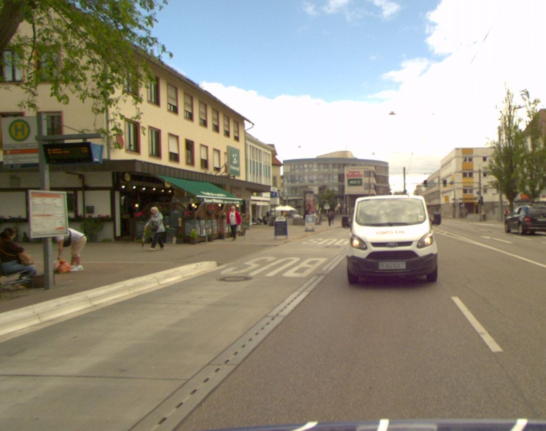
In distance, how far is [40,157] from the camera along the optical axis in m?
9.18

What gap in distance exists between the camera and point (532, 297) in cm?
645

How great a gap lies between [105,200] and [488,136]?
43.2 m

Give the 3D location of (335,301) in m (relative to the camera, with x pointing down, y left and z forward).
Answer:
(1.64, -1.24, 7.71)

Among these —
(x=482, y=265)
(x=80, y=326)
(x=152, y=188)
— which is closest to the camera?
(x=80, y=326)

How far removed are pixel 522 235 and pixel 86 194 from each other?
74.6ft

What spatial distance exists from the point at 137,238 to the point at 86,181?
3.62 m

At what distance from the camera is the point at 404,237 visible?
27.8 feet

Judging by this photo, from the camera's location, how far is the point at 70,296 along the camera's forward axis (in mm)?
9054

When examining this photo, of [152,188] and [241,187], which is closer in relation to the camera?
[152,188]

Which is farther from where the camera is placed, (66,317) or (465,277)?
(465,277)

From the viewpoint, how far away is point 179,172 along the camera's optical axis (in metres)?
23.3

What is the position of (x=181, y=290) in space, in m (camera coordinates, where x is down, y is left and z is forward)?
(1.63, 1.80, 9.67)

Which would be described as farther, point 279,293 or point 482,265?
point 482,265

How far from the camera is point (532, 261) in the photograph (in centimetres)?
1050

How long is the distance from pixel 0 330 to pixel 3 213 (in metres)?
18.6

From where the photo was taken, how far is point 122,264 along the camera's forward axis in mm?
14755

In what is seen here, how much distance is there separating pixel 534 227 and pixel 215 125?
24.0m

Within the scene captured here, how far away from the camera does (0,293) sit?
9.02 metres

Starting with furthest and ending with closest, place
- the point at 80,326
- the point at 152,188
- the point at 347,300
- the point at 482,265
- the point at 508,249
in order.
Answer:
the point at 152,188 → the point at 508,249 → the point at 482,265 → the point at 347,300 → the point at 80,326

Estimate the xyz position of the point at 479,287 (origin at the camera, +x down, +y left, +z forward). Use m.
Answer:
(1.54, -4.34, 7.80)

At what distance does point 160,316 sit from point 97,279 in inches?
200

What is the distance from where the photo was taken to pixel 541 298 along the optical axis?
6.30 meters
